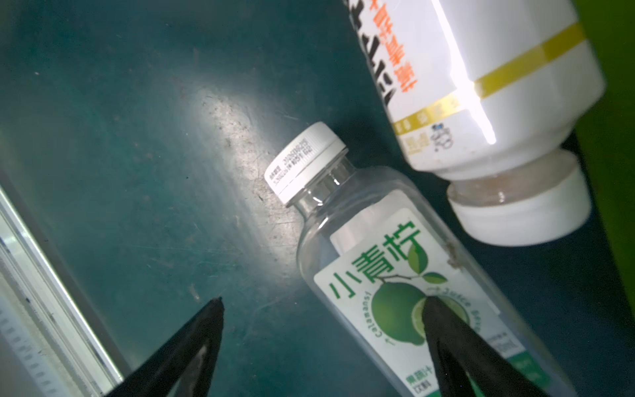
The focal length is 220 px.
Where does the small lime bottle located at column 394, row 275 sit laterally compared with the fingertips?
3.4 centimetres right.
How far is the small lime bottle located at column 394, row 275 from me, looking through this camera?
9.8 centimetres.
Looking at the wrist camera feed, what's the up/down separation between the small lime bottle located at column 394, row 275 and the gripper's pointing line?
1.0 centimetres up.
